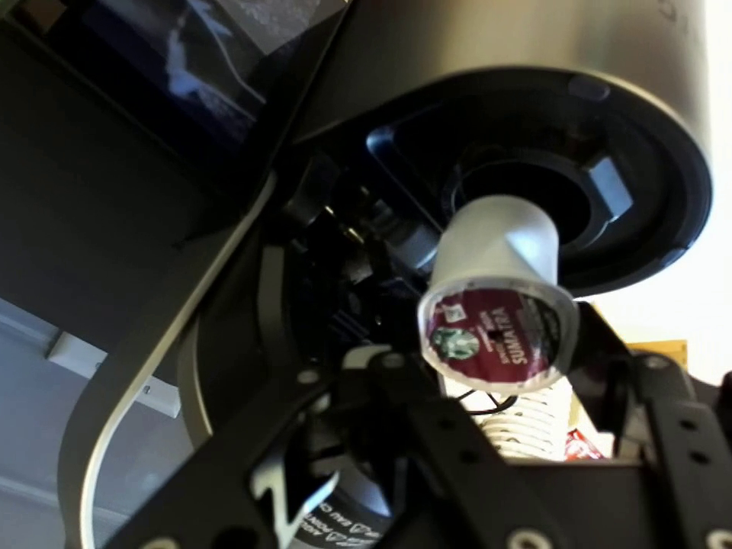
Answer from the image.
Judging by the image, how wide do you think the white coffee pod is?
4.3 cm
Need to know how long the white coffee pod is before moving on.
6.0 cm
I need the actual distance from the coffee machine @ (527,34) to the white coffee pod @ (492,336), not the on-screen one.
8.5 cm
